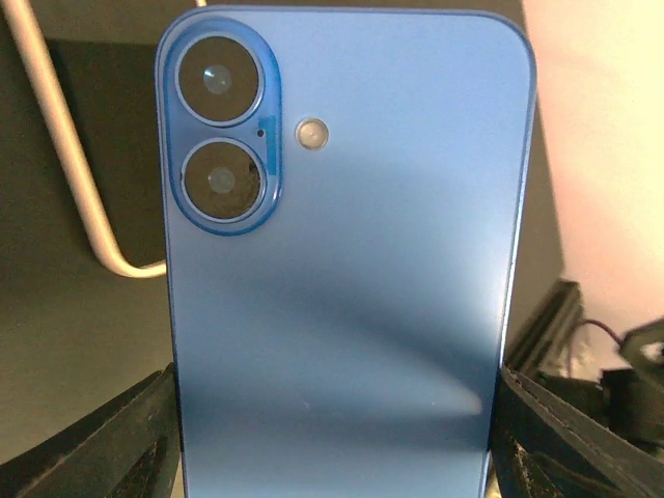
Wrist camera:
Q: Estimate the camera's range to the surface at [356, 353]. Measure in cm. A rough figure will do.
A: 8 centimetres
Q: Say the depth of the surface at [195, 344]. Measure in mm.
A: 82 millimetres
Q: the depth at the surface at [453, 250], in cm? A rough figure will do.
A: 8 centimetres
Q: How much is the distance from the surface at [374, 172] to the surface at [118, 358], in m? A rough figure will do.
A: 0.14 metres
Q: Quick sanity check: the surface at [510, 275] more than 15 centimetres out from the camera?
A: No
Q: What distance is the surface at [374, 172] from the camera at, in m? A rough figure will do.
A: 0.07 metres
